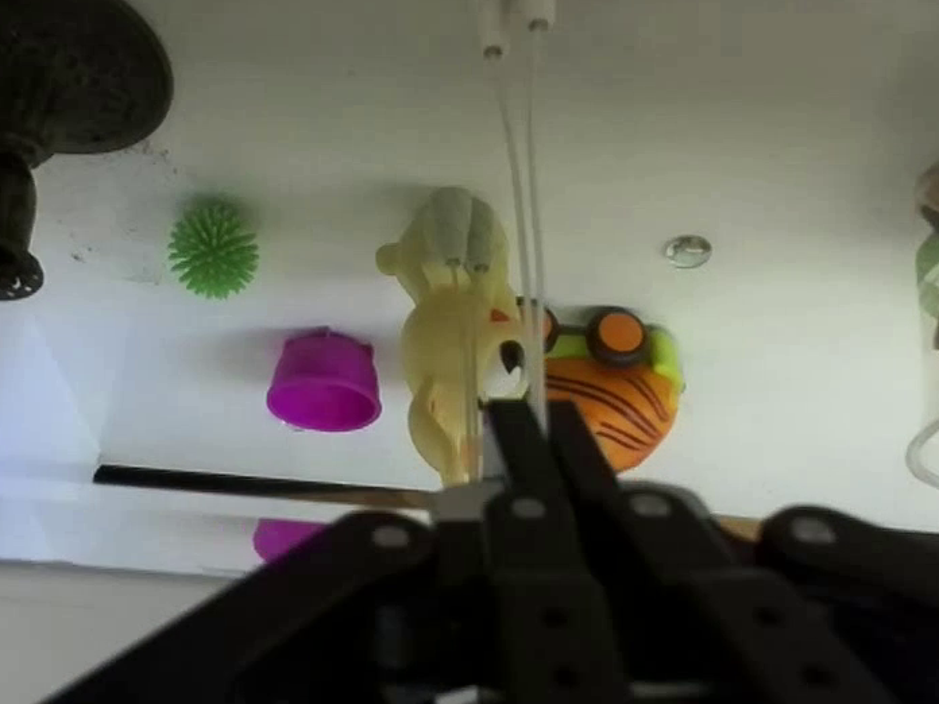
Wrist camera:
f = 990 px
depth of the green spiky ball located at (212,247) - 40.4cm.
the green spiky ball located at (212,247) - width - 3.6cm.
